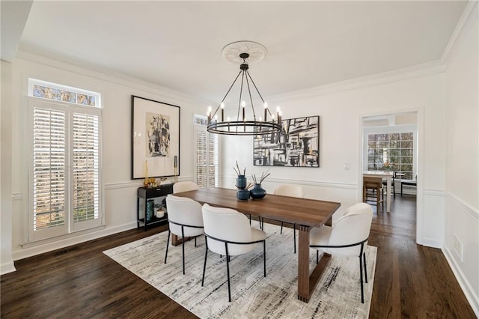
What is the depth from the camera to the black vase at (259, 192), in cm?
286.5
